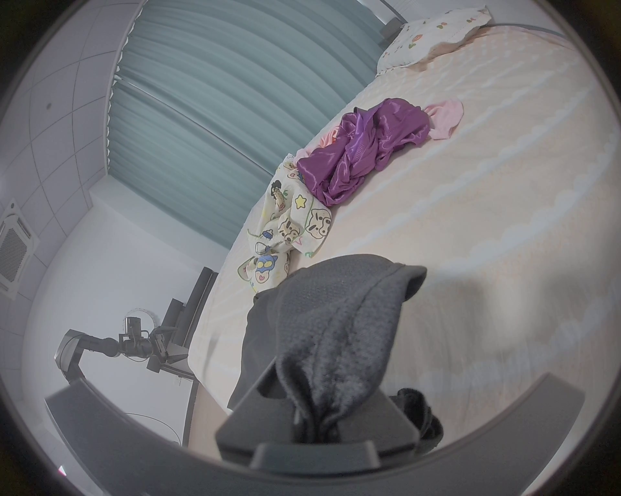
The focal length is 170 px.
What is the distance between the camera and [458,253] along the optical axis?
103 millimetres

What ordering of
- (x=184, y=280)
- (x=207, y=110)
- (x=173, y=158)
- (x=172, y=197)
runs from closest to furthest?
1. (x=207, y=110)
2. (x=173, y=158)
3. (x=172, y=197)
4. (x=184, y=280)

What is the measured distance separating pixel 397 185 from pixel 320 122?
1441mm

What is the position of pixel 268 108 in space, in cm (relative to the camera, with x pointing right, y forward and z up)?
(-35.3, 115.7, 120.0)

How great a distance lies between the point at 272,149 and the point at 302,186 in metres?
1.50

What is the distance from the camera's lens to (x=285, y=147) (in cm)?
142.5

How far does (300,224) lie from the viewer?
273mm

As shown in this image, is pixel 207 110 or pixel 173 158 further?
pixel 173 158

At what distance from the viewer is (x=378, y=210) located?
201 mm

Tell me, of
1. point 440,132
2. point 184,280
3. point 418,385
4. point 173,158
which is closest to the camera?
point 418,385

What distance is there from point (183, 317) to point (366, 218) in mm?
2571

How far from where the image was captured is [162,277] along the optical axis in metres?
2.00

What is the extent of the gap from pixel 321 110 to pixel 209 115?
3.407 feet

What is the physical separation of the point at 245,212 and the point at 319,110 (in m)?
1.47

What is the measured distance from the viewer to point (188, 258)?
2199 millimetres

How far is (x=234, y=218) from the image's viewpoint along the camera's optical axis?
216.9cm

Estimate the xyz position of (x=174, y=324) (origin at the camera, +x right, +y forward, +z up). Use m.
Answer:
(-1.763, 1.702, -0.979)

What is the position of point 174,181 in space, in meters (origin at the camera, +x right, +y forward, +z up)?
(-1.764, 1.715, 0.870)

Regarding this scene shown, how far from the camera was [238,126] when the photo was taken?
1267 mm

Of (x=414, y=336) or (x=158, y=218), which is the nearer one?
(x=414, y=336)

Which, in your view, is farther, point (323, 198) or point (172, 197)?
point (172, 197)

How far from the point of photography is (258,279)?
0.910 feet

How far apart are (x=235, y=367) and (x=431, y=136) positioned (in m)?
0.52
